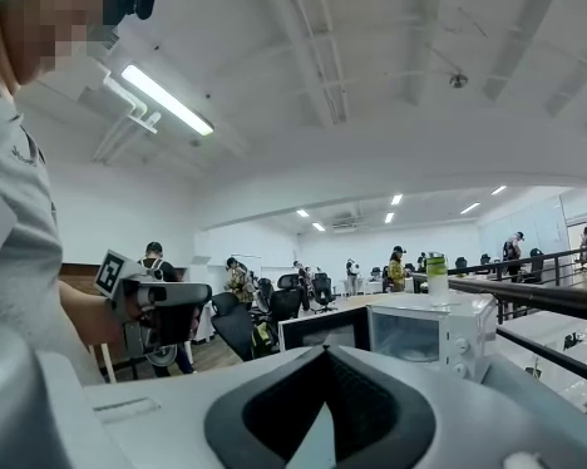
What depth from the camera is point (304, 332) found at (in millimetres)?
595

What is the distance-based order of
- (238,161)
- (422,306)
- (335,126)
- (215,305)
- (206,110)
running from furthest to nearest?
1. (238,161)
2. (335,126)
3. (206,110)
4. (215,305)
5. (422,306)

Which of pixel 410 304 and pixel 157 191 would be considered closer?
pixel 410 304

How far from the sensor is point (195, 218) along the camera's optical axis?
3663 millimetres

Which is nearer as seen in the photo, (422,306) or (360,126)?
(422,306)

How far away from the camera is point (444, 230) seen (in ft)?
15.287

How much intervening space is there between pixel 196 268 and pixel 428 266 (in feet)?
12.371

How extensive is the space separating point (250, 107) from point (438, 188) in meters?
2.888

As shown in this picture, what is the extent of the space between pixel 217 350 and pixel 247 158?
3362 mm

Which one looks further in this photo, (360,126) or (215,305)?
(360,126)

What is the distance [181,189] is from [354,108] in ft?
10.912

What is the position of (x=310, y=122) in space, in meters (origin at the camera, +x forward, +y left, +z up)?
(2.922, -0.225, 1.846)

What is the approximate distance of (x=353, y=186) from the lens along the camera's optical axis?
260.3cm

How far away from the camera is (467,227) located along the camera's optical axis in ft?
14.447

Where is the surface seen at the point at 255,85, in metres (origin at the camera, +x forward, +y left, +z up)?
(2.158, 0.547, 1.894)

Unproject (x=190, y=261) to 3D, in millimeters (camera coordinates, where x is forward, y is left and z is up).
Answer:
(3385, 1928, -463)

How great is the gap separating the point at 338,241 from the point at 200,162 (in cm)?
402.0

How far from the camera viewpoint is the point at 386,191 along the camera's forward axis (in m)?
2.418

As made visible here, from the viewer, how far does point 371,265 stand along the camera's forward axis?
198.17 inches

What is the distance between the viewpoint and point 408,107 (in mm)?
2408

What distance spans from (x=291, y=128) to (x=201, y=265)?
2.958 metres

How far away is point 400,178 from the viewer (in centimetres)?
236.6

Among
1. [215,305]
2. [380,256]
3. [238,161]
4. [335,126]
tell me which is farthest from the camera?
[380,256]
